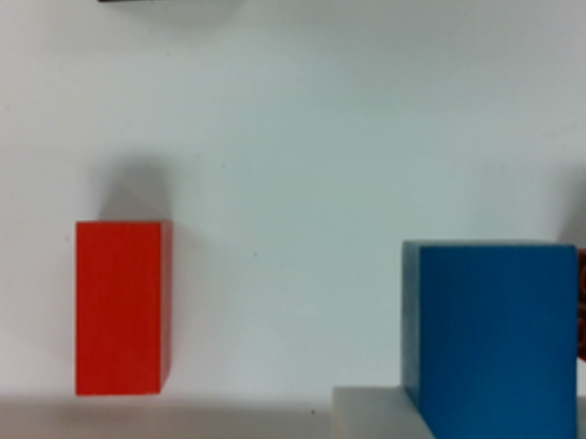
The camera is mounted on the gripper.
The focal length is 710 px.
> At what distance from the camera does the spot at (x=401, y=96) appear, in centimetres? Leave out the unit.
26.3
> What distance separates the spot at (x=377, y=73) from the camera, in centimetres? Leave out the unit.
26.3
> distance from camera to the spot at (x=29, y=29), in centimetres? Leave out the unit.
26.2
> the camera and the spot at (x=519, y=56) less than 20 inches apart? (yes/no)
yes
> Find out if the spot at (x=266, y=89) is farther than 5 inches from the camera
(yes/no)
yes
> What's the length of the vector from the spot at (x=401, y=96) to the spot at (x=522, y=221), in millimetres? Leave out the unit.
65
